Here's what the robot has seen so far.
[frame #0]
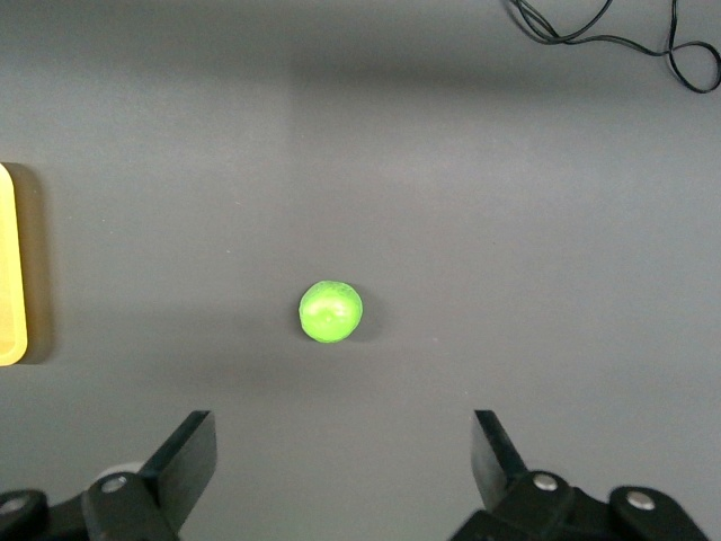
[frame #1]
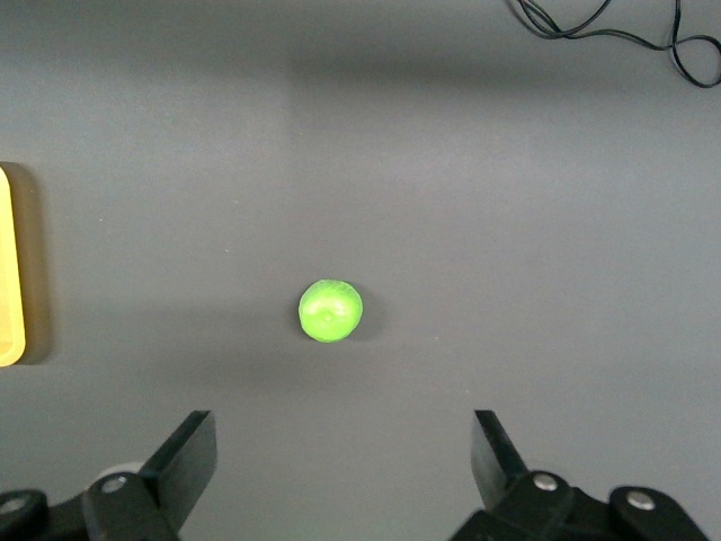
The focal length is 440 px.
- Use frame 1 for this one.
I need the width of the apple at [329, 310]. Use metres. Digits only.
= 0.076
